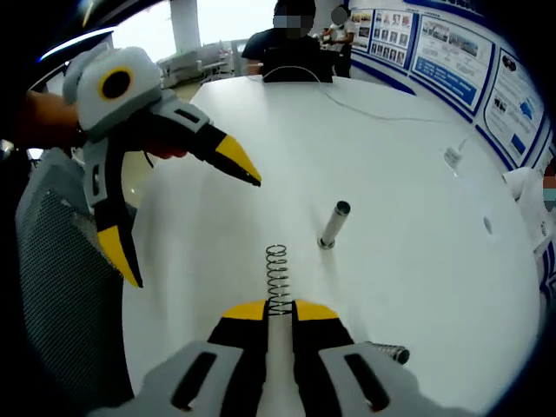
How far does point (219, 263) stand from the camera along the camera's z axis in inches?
6.38

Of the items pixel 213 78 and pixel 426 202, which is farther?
pixel 213 78

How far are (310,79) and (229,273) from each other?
0.585 m

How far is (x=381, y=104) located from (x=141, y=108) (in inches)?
21.93

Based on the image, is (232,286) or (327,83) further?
(327,83)

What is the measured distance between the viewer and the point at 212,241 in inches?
6.85

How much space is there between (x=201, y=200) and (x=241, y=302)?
126mm

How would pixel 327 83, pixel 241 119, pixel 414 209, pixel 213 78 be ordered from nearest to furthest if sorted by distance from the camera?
pixel 414 209
pixel 241 119
pixel 327 83
pixel 213 78

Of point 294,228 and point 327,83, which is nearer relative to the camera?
point 294,228

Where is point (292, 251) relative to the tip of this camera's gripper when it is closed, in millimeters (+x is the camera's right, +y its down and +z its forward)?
(6, -26, 45)

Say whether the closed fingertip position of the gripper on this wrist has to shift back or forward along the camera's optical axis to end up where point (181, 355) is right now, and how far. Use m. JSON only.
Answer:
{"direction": "back", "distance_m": 0.082}

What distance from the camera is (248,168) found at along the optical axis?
0.473 feet

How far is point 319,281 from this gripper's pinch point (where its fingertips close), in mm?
42

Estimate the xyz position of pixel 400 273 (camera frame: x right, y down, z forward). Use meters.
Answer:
(0.125, 0.062, 0.155)

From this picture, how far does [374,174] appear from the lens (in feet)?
0.760

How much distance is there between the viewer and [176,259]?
0.530 ft

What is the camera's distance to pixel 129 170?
136.8cm

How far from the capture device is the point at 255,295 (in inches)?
5.77

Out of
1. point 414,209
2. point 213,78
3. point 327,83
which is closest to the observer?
point 414,209

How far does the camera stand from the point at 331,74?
44.9cm

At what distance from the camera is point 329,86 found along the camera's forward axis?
45.1cm

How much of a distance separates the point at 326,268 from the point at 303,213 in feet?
0.207

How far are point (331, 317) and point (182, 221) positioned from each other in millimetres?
181

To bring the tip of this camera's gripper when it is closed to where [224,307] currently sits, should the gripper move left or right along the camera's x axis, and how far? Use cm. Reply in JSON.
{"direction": "left", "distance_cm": 5.3}

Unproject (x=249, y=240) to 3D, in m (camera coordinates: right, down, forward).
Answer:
(-0.031, 0.026, 0.176)

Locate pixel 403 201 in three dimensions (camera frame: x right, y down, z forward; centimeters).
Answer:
(16.4, -1.6, 20.6)

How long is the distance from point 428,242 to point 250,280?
0.214 meters
